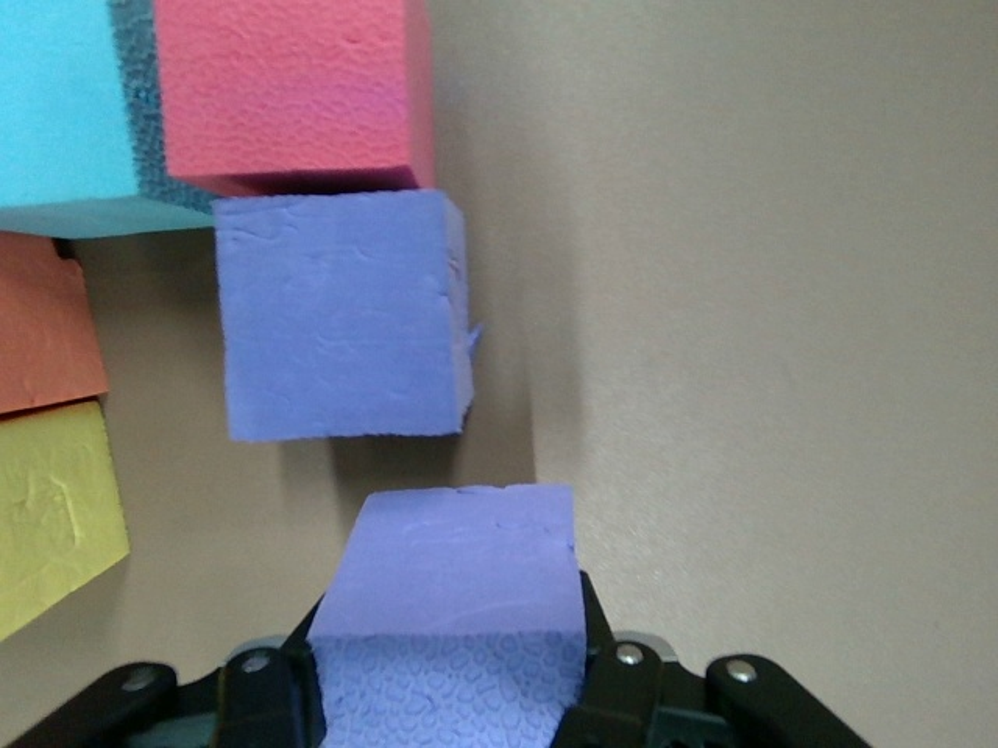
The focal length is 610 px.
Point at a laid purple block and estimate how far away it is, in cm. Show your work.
Pixel: (448, 631)
Edge pixels: (315, 616), (583, 616)
Size in the image = 583 - 315 = 268 px
Actual size ≈ 5.3 cm
Distance from the camera = focal length × actual size / size in the image = 610 × 5.3 / 268 = 12.1 cm
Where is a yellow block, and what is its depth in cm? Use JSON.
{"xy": [64, 533], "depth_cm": 18.7}
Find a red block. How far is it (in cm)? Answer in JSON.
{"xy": [292, 94], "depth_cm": 13.8}
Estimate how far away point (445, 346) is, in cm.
14.6
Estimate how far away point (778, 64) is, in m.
0.20
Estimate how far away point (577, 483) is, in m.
0.21
